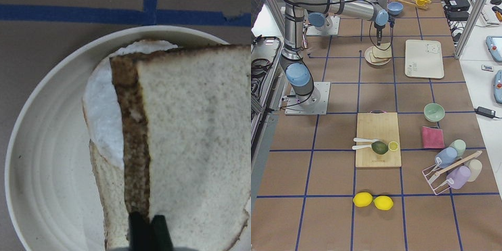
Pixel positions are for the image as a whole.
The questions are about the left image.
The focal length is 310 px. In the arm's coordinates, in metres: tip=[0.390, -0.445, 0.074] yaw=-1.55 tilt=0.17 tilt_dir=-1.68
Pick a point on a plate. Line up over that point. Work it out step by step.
Plate: pixel (34, 161)
Spot straight below the gripper: (120, 183)
Gap right in the image ≈ -0.062 m
Gap up in the image ≈ 0.024 m
Image right, in the arm's axes = (cos(yaw), sin(yaw)) = (cos(-1.55), sin(-1.55)) = (0.021, -1.000)
Image up, in the arm's axes = (-sin(yaw), cos(yaw)) = (1.000, 0.021)
Move = gap right × image right + gap up × image up = -0.062 × (0.021, -1.000) + 0.024 × (1.000, 0.021) = (0.023, 0.063) m
Goal = tip + move = (0.390, -0.445) + (0.023, 0.063) = (0.413, -0.382) m
Length of the move = √(0.023² + 0.063²) = 0.067 m
Lined up already (within 0.02 m)? 0.067 ≥ 0.02, so no
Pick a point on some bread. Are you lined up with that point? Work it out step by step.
Bread: pixel (196, 141)
Spot straight below the gripper: (120, 183)
Gap right in the image ≈ 0.025 m
Gap up in the image ≈ 0.047 m
Image right, in the arm's axes = (cos(yaw), sin(yaw)) = (cos(-1.55), sin(-1.55)) = (0.021, -1.000)
Image up, in the arm's axes = (-sin(yaw), cos(yaw)) = (1.000, 0.021)
Move = gap right × image right + gap up × image up = 0.025 × (0.021, -1.000) + 0.047 × (1.000, 0.021) = (0.048, -0.024) m
Goal = tip + move = (0.390, -0.445) + (0.048, -0.024) = (0.438, -0.469) m
Length of the move = √(0.048² + (-0.024)²) = 0.054 m
Lined up (within 0.02 m)? 0.054 ≥ 0.02, so no
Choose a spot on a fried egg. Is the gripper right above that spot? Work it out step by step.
Fried egg: pixel (101, 104)
Spot straight below the gripper: (120, 183)
Gap right in the image ≈ -0.016 m
Gap up in the image ≈ 0.063 m
Image right, in the arm's axes = (cos(yaw), sin(yaw)) = (cos(-1.55), sin(-1.55)) = (0.021, -1.000)
Image up, in the arm's axes = (-sin(yaw), cos(yaw)) = (1.000, 0.021)
Move = gap right × image right + gap up × image up = -0.016 × (0.021, -1.000) + 0.063 × (1.000, 0.021) = (0.063, 0.017) m
Goal = tip + move = (0.390, -0.445) + (0.063, 0.017) = (0.453, -0.428) m
Length of the move = √(0.063² + 0.017²) = 0.065 m
Lined up (within 0.02 m)? 0.065 ≥ 0.02, so no
